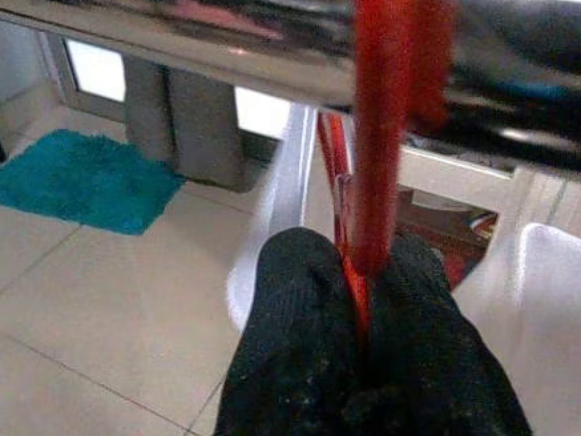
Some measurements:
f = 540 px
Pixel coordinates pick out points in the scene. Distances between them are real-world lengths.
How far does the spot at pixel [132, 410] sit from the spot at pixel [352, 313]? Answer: 95.2 cm.
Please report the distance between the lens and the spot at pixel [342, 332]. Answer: 6.6 cm.
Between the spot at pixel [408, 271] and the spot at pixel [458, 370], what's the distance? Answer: 1.7 cm.
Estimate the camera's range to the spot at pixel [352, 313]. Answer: 7.1 cm.
